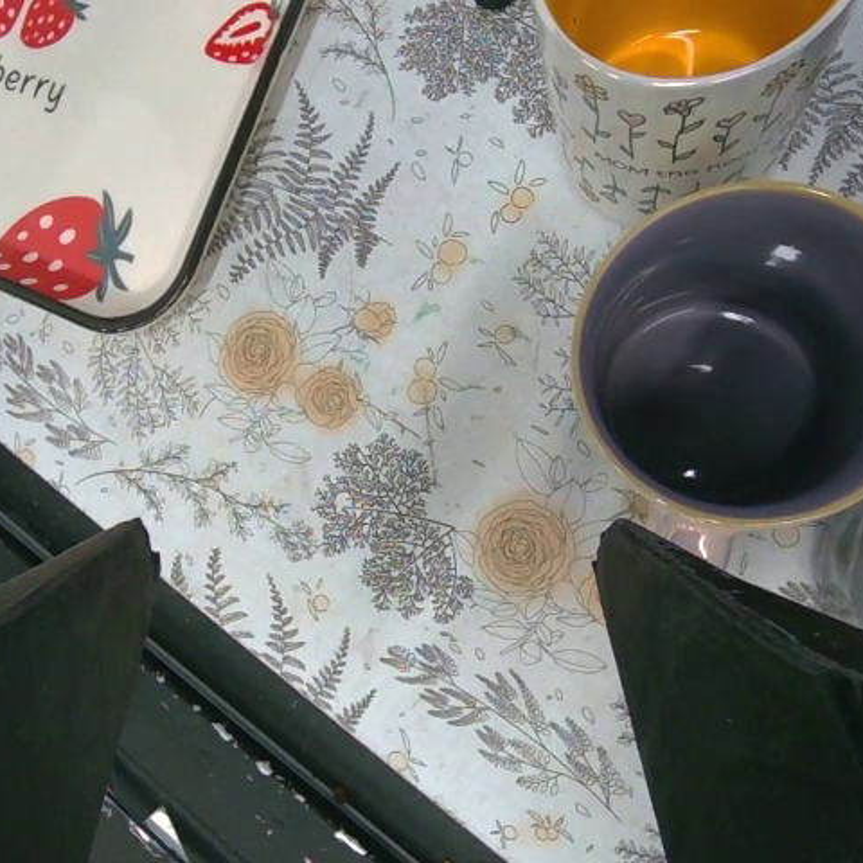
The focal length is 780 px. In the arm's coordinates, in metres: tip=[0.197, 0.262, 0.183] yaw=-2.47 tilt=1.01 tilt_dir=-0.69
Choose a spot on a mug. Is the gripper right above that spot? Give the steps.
Mug: at (759, 333)
Spot straight below the gripper: (515, 527)
Offset right in the picture ≈ 0.093 m
Offset up in the picture ≈ 0.072 m
Picture right, in the arm's axes = (cos(yaw), sin(yaw)) = (cos(-2.47), sin(-2.47)) = (-0.783, -0.622)
Picture up, in the arm's axes = (-sin(yaw), cos(yaw)) = (0.622, -0.783)
Move = offset right × picture right + offset up × picture up = 0.093 × (-0.783, -0.622) + 0.072 × (0.622, -0.783) = (-0.028, -0.114) m
New position = tip + move = (0.197, 0.262) + (-0.028, -0.114) = (0.169, 0.148) m
Distance to move = √((-0.028)² + (-0.114)²) = 0.117 m
Lined up (within 0.02 m)? 0.117 ≥ 0.02, so no
